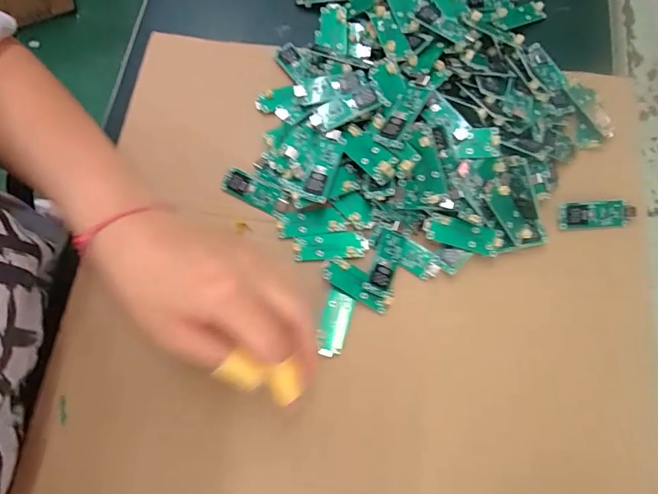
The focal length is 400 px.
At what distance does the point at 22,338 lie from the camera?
215 mm

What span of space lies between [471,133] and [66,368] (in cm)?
30.3

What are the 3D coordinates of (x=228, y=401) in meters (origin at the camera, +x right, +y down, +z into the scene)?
(-0.071, 0.109, 0.285)

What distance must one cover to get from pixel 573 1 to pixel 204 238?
37.1 centimetres

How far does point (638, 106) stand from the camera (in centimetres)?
31.7

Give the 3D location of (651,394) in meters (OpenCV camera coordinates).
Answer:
(0.210, 0.096, 0.264)

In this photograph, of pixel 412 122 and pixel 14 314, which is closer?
pixel 14 314

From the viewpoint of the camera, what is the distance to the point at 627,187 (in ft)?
0.977

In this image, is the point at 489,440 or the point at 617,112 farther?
the point at 617,112

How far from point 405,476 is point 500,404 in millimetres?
83

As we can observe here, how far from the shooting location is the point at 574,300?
0.919ft

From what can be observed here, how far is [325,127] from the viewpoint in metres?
0.281

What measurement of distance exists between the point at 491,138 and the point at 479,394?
0.178m

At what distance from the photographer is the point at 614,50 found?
1.097ft

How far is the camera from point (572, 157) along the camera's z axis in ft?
0.991

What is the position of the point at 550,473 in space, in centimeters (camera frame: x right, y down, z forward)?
(14.5, 14.8, 26.4)

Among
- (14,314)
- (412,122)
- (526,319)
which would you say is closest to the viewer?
(14,314)

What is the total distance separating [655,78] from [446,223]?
220 millimetres

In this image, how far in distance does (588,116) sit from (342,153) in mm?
189

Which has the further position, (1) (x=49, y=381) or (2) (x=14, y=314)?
(1) (x=49, y=381)

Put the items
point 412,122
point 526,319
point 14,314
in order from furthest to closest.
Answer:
point 526,319, point 412,122, point 14,314

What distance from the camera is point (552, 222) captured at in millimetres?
288

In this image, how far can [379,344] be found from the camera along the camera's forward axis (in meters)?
0.304
